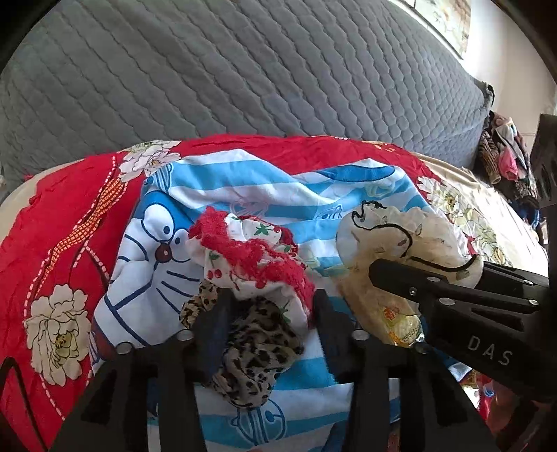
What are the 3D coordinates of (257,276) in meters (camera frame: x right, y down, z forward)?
(-0.008, 0.017, 0.097)

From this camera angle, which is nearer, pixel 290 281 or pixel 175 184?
pixel 290 281

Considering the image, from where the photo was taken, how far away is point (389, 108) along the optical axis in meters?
0.484

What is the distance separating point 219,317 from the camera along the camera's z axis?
87 millimetres

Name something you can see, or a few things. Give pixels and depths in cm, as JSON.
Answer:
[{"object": "blue-and-white striped cartoon cloth", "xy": [244, 181], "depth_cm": 17.2}, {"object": "leopard-print cloth", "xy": [256, 351], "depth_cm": 9.2}, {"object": "grey quilted cushion", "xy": [244, 70], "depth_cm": 33.1}]

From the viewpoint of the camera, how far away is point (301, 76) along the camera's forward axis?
373mm

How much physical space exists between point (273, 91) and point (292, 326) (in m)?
0.454

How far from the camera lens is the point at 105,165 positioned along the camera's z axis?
23.8 centimetres

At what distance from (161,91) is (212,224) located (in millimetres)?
379

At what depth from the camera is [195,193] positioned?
16.8cm

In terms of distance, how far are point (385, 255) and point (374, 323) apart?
4.9 centimetres

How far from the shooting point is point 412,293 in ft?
0.312

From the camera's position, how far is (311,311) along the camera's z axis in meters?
0.100

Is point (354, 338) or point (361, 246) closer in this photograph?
point (354, 338)

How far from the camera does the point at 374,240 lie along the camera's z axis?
13.5 centimetres

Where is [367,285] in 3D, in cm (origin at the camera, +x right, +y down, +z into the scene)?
(6.6, 3.4, 14.1)

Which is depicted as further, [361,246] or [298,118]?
[298,118]

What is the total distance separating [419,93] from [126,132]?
2.744 ft
